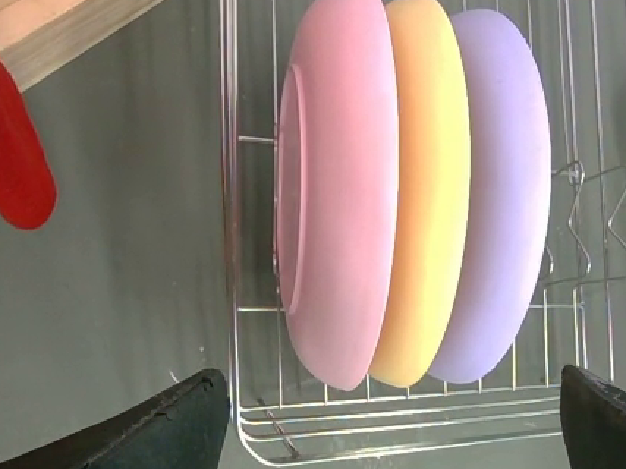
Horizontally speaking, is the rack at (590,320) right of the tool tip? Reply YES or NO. YES.
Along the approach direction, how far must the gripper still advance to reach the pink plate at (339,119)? Still 0.105 metres.
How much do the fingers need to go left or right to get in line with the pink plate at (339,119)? 0.019 metres left or so.
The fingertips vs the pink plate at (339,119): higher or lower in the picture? The fingertips are lower in the picture.
